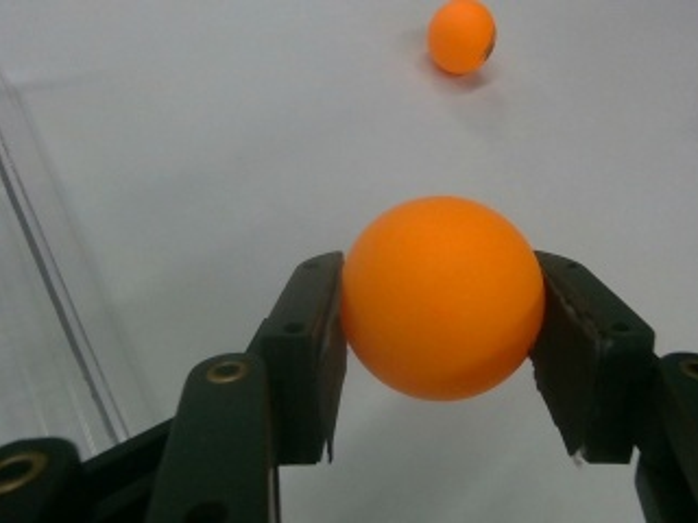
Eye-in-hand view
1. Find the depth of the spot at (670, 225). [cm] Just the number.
25.0
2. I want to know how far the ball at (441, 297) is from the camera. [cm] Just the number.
6.8
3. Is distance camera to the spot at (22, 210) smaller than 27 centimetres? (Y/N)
Y.
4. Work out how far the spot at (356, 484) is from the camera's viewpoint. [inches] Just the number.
6.6
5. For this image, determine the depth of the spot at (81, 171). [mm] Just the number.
216
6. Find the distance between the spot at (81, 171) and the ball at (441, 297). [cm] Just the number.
20.1
